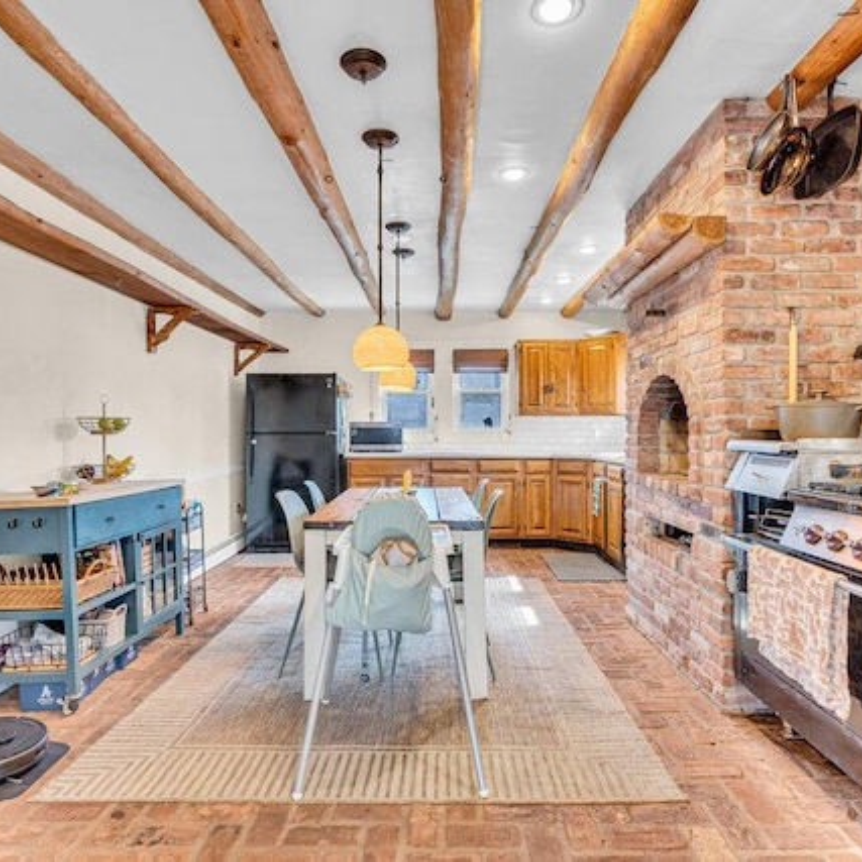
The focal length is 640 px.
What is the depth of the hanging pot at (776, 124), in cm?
234.9
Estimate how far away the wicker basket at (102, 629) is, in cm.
301.2
